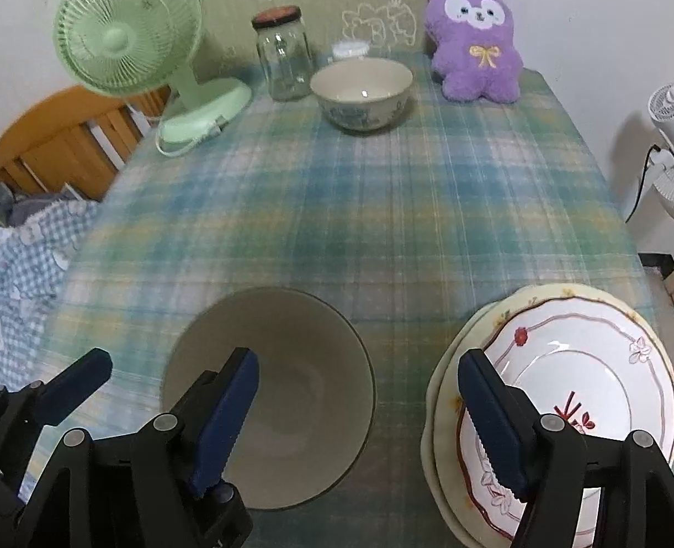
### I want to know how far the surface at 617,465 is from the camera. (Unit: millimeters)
~53 mm

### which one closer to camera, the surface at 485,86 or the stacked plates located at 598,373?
the stacked plates located at 598,373

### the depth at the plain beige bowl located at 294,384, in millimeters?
~199 mm

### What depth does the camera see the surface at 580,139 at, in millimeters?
~355 mm

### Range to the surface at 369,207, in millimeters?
~339 mm

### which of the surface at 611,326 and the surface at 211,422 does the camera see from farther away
the surface at 611,326

